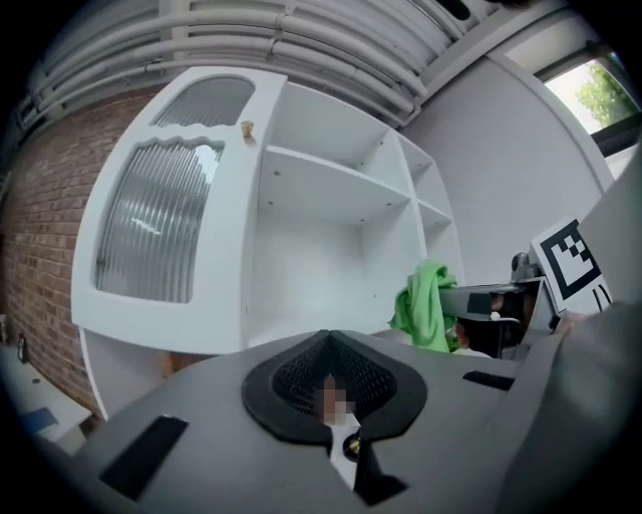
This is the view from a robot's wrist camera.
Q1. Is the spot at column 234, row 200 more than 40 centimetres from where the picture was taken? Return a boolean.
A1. False

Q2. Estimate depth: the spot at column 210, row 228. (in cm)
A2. 16.2 centimetres.

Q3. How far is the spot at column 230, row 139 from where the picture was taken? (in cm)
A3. 18.5 centimetres.

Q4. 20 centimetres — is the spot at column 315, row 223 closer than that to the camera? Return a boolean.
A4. False

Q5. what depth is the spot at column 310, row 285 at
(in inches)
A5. 18.3 inches.

